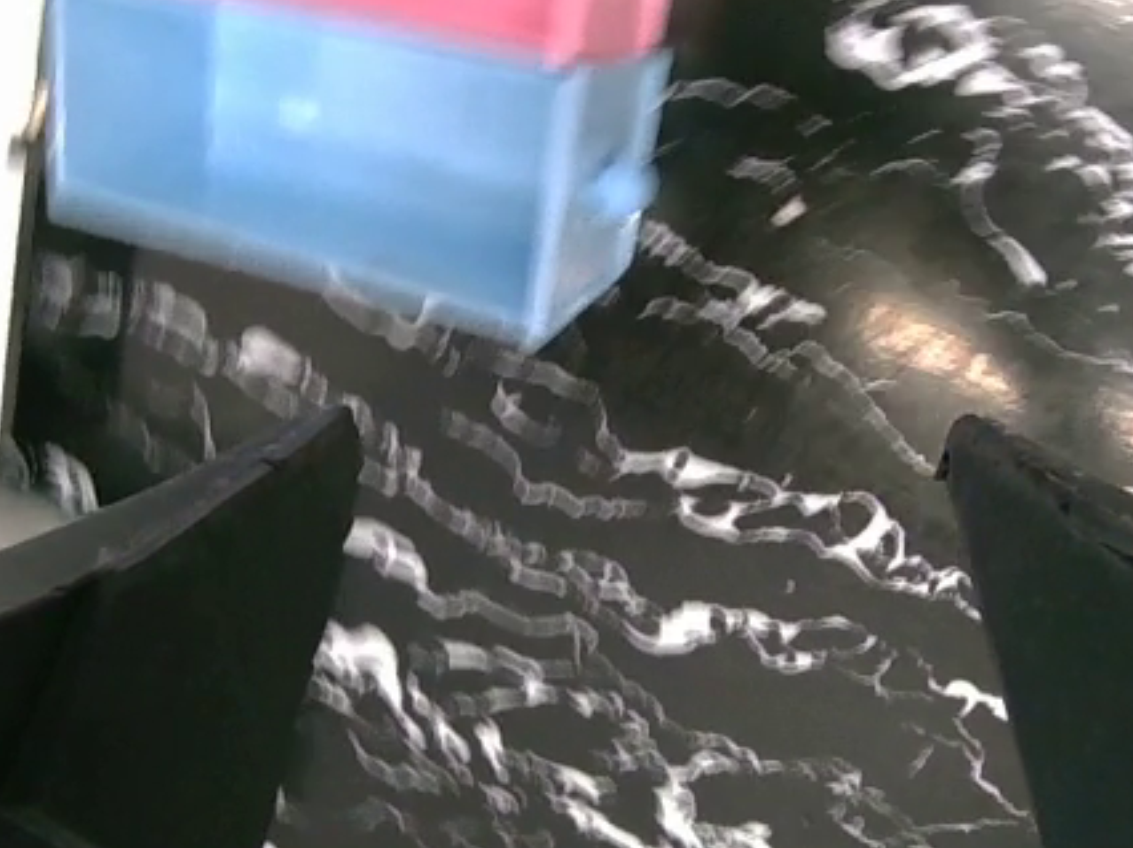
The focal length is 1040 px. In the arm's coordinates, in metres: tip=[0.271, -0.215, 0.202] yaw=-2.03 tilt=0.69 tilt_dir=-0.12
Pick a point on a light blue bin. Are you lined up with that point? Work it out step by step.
Light blue bin: at (299, 147)
Going straight down, the gripper lands at: (820, 238)
Error right in the image ≈ -0.184 m
Error up in the image ≈ 0.024 m
Image right, in the arm's axes = (cos(yaw), sin(yaw)) = (cos(-2.03), sin(-2.03)) = (-0.443, -0.896)
Image up, in the arm's axes = (-sin(yaw), cos(yaw)) = (0.896, -0.443)
Move = error right × image right + error up × image up = -0.184 × (-0.443, -0.896) + 0.024 × (0.896, -0.443) = (0.103, 0.154) m
New position = tip + move = (0.271, -0.215) + (0.103, 0.154) = (0.374, -0.061) m
Distance to move = √(0.103² + 0.154²) = 0.185 m
Lined up (within 0.02 m)? 0.185 ≥ 0.02, so no
